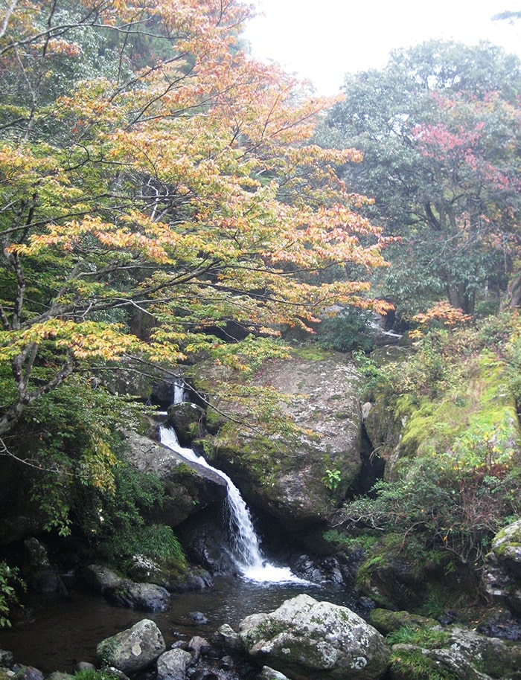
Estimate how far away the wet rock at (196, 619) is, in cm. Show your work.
Opposite edges: (187, 615), (208, 620)
Real span ≈ 37.4 cm
Apparent span = √((208 − 187)² + (620 − 615)²) = 22 px
Focal length ≈ 500 px
Depth = focal length × real span ÷ apparent span = 500 × 37.4 ÷ 22 = 850.0 cm
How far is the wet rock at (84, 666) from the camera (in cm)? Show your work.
Opposite edges: (75, 668), (95, 667)
Real span ≈ 26.2 cm
Apparent span = √((95 − 75)² + (668 − 667)²) = 20 px
Depth = focal length × real span ÷ apparent span = 500 × 26.2 ÷ 20 = 655.0 cm
